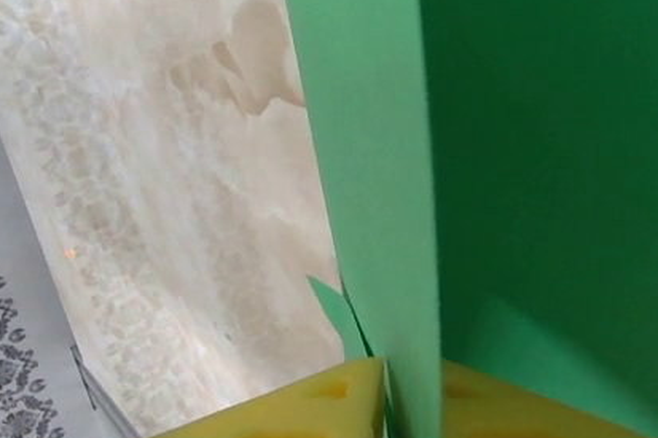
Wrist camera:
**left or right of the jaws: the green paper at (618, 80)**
right

